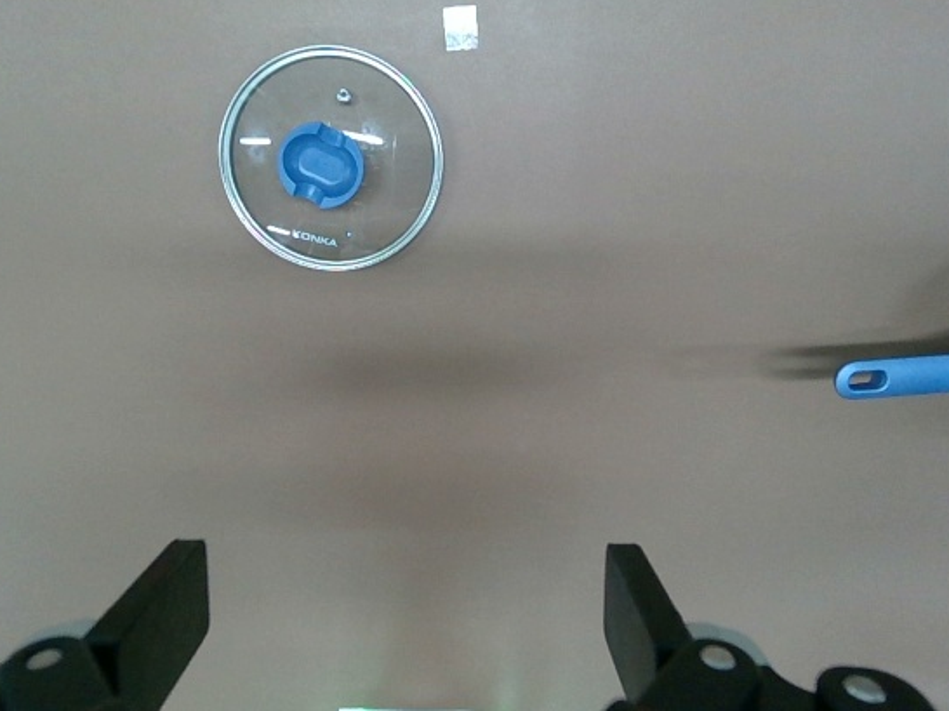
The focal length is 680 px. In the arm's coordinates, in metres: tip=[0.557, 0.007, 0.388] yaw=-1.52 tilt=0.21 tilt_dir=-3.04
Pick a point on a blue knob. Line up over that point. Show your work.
Blue knob: at (320, 164)
Spot straight below the gripper: (433, 233)
Offset right in the image ≈ -0.078 m
Offset up in the image ≈ 0.062 m
Image right, in the arm's axes = (cos(yaw), sin(yaw)) = (cos(-1.52), sin(-1.52)) = (0.051, -0.999)
Image up, in the arm's axes = (-sin(yaw), cos(yaw)) = (0.999, 0.051)
Move = offset right × image right + offset up × image up = -0.078 × (0.051, -0.999) + 0.062 × (0.999, 0.051) = (0.058, 0.081) m
Target = tip + move = (0.557, 0.007) + (0.058, 0.081) = (0.615, 0.088) m
Distance to move = √(0.058² + 0.081²) = 0.100 m
Lined up to begin with (within 0.02 m)? 0.100 ≥ 0.02, so no
